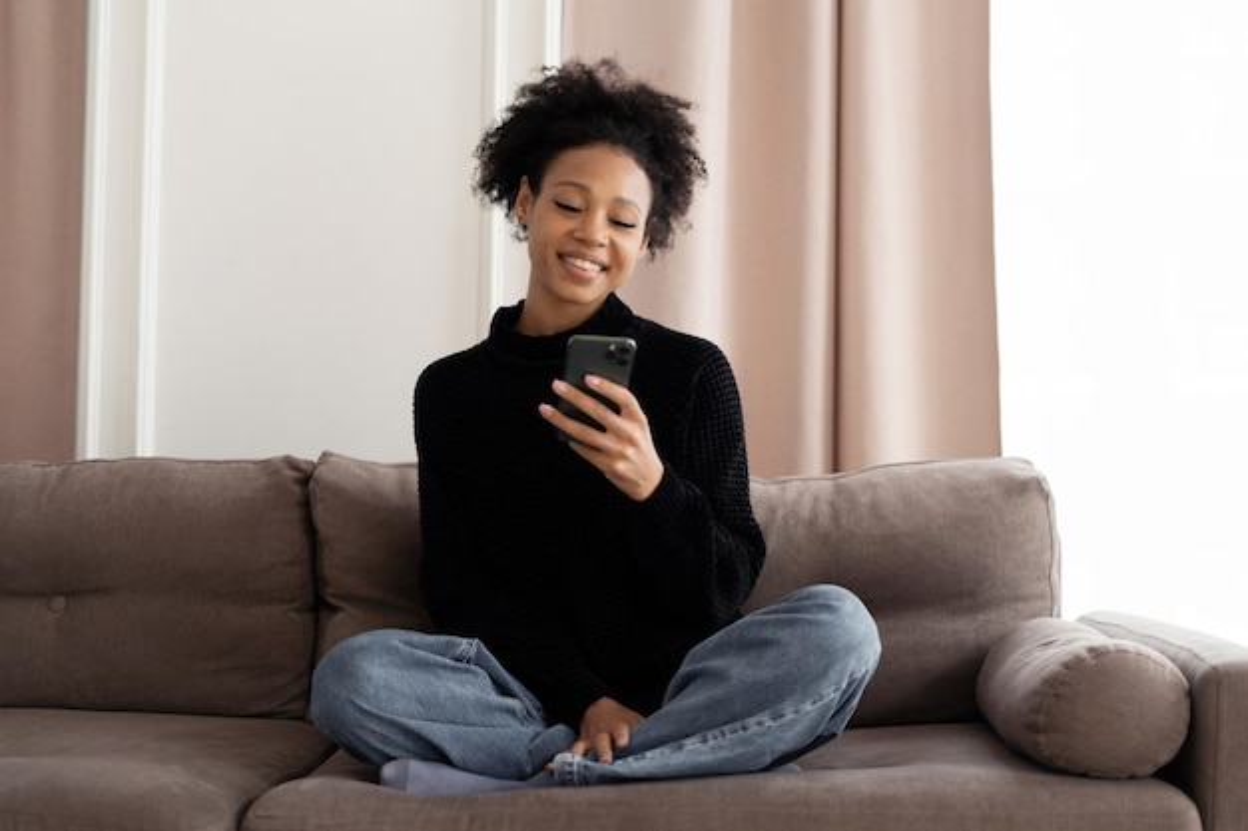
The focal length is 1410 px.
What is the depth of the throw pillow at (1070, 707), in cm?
163.3
